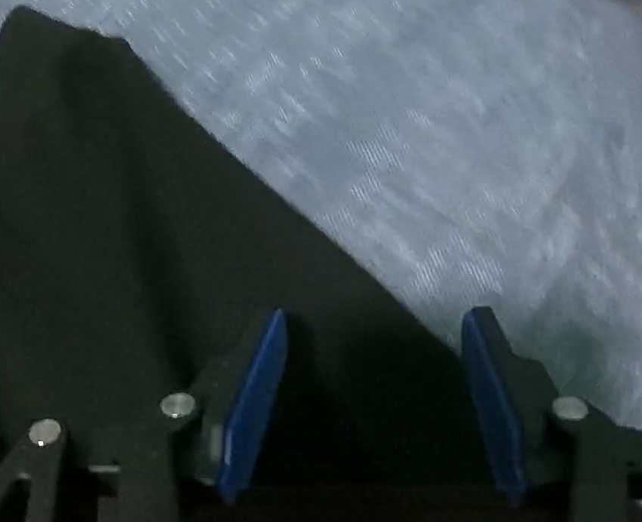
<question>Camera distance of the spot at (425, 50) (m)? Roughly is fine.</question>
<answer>That's 0.18 m.</answer>
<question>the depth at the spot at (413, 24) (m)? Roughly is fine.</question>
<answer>I'd estimate 0.19 m.</answer>
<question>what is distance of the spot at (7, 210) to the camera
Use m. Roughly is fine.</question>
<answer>Depth: 0.17 m.</answer>
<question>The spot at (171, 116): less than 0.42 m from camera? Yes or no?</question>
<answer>yes</answer>
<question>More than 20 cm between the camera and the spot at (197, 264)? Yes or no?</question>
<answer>no</answer>
